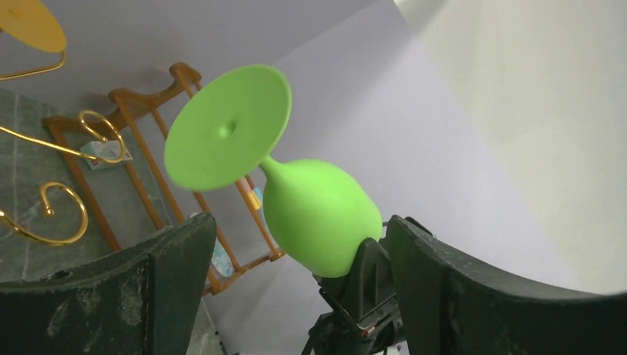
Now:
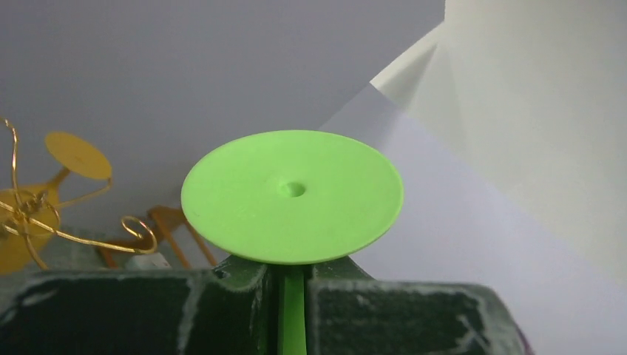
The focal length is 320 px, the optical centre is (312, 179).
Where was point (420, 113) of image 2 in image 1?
[433, 45]
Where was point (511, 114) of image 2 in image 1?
[525, 70]
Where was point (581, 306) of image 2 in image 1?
[521, 266]
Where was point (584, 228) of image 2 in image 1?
[549, 200]
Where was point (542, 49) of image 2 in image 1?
[585, 2]
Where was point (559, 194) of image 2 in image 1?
[540, 164]
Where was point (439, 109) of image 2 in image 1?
[455, 45]
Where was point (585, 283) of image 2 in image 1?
[532, 248]
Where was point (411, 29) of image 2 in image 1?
out of view
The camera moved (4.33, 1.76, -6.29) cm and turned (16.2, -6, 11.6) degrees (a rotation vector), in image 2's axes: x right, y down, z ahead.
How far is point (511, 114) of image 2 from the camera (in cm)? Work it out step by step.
In image 1: (525, 70)
Lens distortion: small
Without the rotation = (525, 70) rotated by (-16.2, 6, -11.6) degrees = (541, 117)
Disparity in x = 541 - 511 = 30 px
Pixels from centre = 541 - 312 = 229 px
Depth = (focal length * move right - pixels from centre * move ahead) / disparity = (320 * 4.33 - 229 * (-6.29)) / 30 = (1385.6 - (-1440.41)) / 30 = 2826.01 / 30 = 94.2 cm
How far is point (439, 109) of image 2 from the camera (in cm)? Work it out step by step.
In image 1: (455, 45)
Lens distortion: small
Without the rotation = (455, 45) rotated by (-16.2, 6, -11.6) degrees = (462, 111)
Disparity in x = 462 - 439 = 23 px
Pixels from centre = 462 - 312 = 150 px
Depth = (focal length * move right - pixels from centre * move ahead) / disparity = (320 * 4.33 - 150 * (-6.29)) / 23 = (1385.6 - (-943.5)) / 23 = 2329.1 / 23 = 101.3 cm
